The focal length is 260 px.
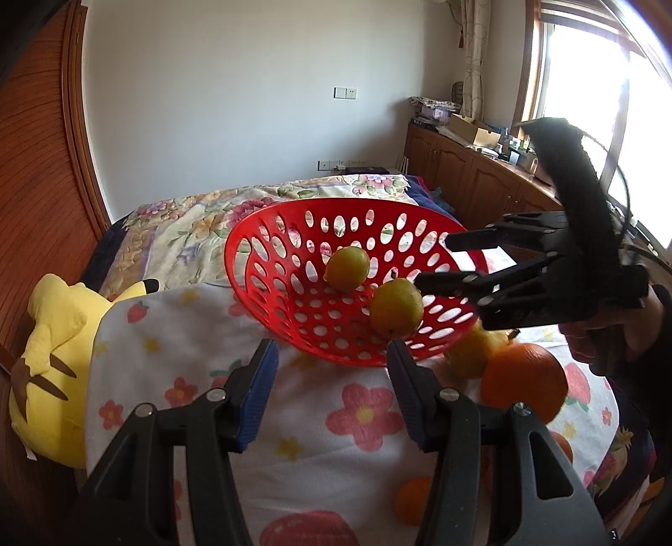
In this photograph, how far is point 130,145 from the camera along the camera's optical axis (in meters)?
1.234

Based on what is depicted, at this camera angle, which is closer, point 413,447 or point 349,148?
point 413,447

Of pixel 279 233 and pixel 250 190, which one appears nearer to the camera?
pixel 279 233

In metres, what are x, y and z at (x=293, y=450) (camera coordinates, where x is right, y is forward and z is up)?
(-0.034, 0.181, -0.146)

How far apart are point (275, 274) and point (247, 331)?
0.070 m

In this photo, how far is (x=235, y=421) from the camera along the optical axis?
0.067 meters

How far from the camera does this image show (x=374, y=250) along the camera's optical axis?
1.095 ft

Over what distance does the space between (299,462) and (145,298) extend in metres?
0.279

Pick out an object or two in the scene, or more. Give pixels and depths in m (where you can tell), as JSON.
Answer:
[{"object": "green pear", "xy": [397, 308], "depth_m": 0.241}, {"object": "flowered bedspread", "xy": [197, 219], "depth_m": 0.919}, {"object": "small orange", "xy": [413, 500]}, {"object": "yellow plush toy", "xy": [45, 356]}, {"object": "yellow pear", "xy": [474, 352], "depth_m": 0.211}, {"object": "round green fruit", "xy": [347, 268], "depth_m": 0.292}]

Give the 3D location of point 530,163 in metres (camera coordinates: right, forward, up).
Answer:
(1.254, 1.156, 0.731)

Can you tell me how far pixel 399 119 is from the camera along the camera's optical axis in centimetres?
179.9

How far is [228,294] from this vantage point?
0.990ft

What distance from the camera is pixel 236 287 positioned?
0.176 m

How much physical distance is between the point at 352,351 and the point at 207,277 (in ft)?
1.935

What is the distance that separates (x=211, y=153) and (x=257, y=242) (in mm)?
1745

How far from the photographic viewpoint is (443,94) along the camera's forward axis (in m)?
1.684

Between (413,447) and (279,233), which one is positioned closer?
(413,447)

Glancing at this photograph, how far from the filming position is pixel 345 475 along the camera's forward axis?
0.551ft
